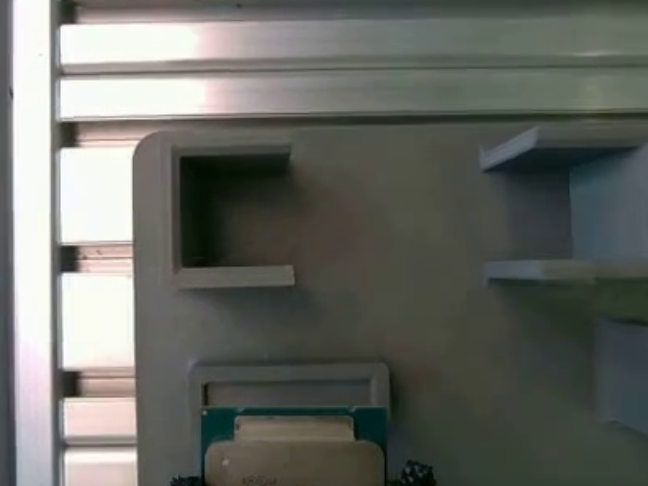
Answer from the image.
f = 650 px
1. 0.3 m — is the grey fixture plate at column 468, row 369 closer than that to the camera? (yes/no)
Yes
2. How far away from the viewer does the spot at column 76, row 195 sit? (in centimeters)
20.1 cm
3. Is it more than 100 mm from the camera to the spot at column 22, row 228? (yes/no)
Yes
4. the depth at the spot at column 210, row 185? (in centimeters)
19.8 cm
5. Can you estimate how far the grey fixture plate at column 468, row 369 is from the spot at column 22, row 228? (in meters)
0.147 m
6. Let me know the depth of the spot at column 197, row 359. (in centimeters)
19.6 cm
